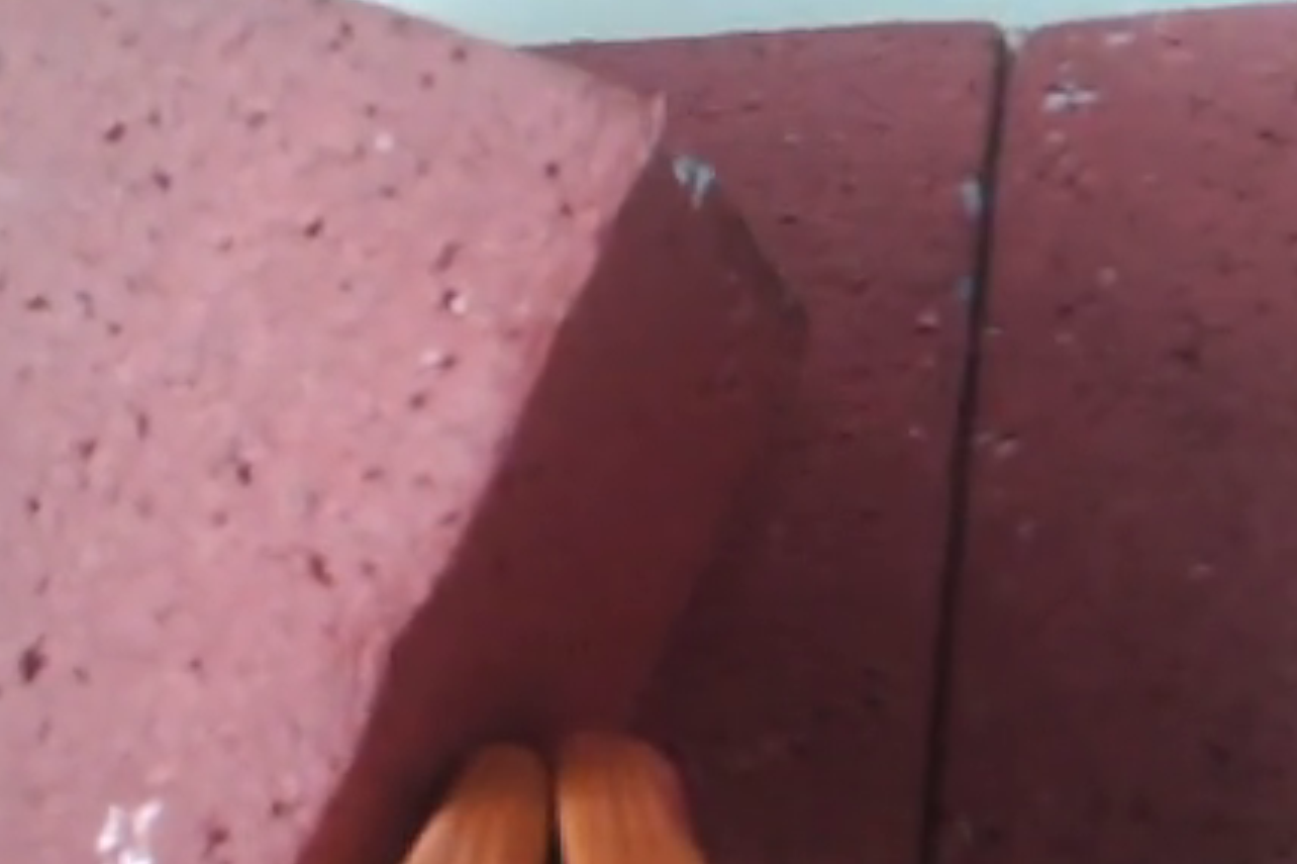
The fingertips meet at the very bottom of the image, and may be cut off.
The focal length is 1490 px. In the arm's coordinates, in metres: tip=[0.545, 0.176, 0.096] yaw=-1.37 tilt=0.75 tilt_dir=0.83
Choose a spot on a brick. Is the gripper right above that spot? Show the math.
Brick: pixel (1246, 783)
Going straight down, the gripper lands at: (820, 837)
Offset right in the picture ≈ 0.046 m
Offset up in the picture ≈ 0.007 m
Picture right, in the arm's axes = (cos(yaw), sin(yaw)) = (cos(-1.37), sin(-1.37)) = (0.199, -0.980)
Picture up, in the arm's axes = (-sin(yaw), cos(yaw)) = (0.980, 0.199)
Move = offset right × picture right + offset up × picture up = 0.046 × (0.199, -0.980) + 0.007 × (0.980, 0.199) = (0.016, -0.044) m
New position = tip + move = (0.545, 0.176) + (0.016, -0.044) = (0.561, 0.132) m
Length of the move = √(0.016² + (-0.044)²) = 0.047 m
Lined up (within 0.02 m)? 0.047 ≥ 0.02, so no
